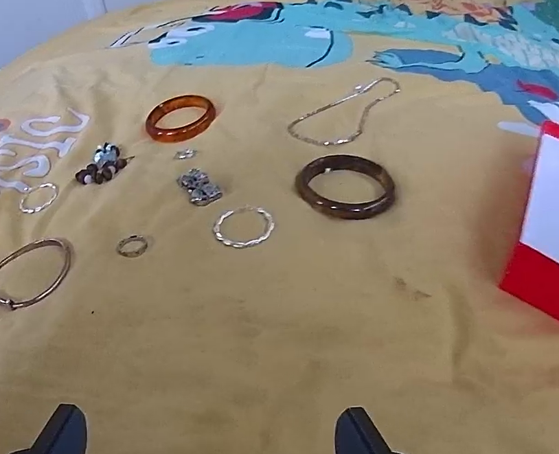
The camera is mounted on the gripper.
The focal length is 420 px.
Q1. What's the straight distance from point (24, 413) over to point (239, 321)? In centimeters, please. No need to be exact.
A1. 13 cm

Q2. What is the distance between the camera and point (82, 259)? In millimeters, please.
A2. 267 mm

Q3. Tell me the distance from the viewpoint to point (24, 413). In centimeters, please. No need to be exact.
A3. 17 cm

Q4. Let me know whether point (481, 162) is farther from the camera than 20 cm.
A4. yes

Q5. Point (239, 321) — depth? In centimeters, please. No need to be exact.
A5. 22 cm

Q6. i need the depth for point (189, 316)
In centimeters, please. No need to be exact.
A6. 23 cm

